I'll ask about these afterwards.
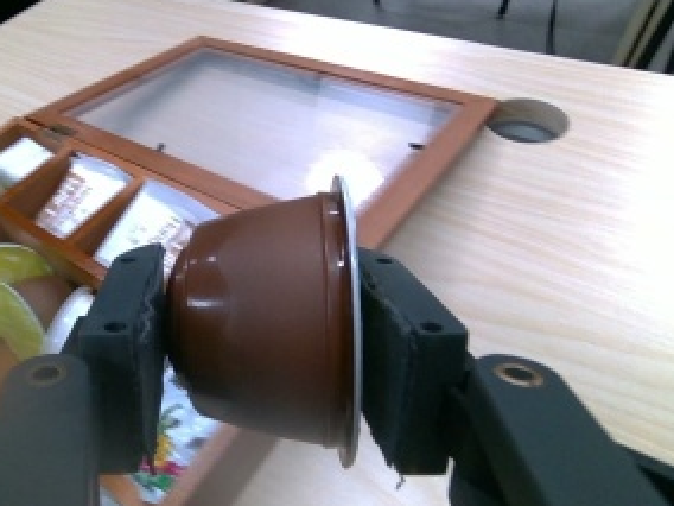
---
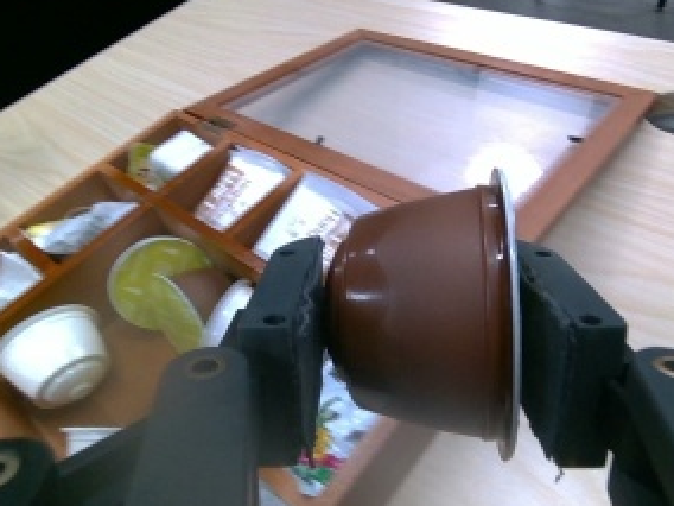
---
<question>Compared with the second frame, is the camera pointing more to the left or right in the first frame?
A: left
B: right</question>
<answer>B</answer>
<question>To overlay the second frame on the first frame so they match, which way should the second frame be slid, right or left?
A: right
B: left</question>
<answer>B</answer>
